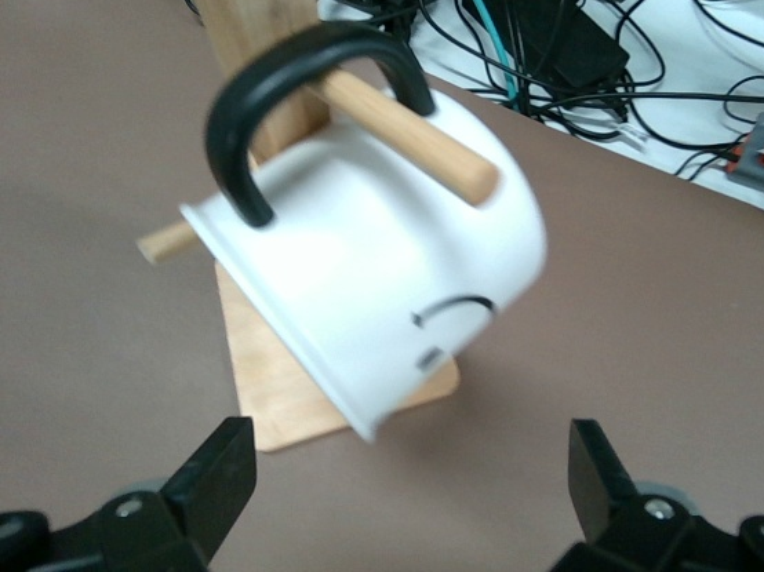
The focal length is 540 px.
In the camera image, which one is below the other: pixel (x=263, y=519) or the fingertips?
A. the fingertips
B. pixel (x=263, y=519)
B.
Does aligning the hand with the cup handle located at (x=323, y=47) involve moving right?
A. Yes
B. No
B.
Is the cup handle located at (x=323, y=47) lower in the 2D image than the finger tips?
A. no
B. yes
A.
